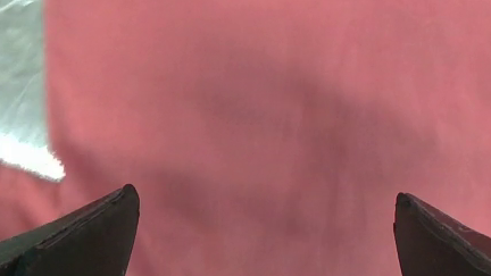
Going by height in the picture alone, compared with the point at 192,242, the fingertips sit higher.
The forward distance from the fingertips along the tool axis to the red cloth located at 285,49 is 8.3 centimetres.
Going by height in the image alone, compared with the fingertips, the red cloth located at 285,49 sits higher.
